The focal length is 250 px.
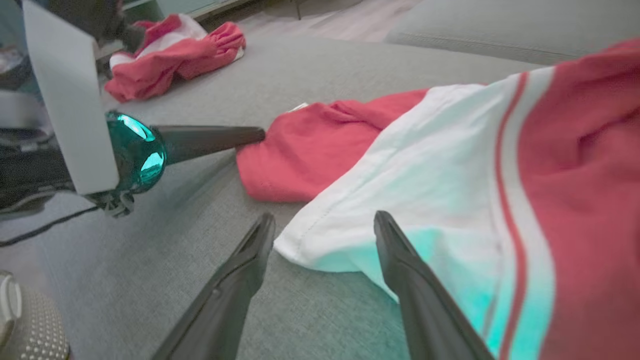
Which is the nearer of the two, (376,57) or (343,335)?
(343,335)

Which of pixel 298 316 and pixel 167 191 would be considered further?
pixel 167 191

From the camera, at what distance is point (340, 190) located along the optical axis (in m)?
0.147

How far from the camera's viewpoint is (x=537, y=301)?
0.270ft

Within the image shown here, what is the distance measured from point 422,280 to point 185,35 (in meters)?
0.419

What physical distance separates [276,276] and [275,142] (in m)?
0.108

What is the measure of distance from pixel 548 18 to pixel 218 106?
1.802 feet

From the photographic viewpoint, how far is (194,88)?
1.140 feet

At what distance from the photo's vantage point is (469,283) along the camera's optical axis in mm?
98

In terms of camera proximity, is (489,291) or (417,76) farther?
(417,76)

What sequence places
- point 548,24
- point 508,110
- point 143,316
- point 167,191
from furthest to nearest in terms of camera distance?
point 548,24 > point 167,191 > point 143,316 > point 508,110

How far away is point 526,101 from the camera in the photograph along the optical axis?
0.368 ft

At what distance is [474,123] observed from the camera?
4.82 inches

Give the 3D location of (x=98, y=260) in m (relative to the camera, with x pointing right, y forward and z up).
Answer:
(-0.177, 0.191, -0.049)

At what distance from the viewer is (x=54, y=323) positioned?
0.171 metres

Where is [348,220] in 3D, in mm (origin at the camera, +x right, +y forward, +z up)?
(16, 136, -11)

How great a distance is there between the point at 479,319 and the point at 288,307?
0.089 meters

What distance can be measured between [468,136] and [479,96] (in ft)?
0.067

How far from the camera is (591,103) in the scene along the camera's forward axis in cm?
10.4

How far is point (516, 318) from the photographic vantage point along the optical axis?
0.085 m

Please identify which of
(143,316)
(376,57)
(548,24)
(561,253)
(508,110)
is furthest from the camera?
(548,24)

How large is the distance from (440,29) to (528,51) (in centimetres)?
15.6

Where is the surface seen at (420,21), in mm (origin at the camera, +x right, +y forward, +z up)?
(206, 493, 366)
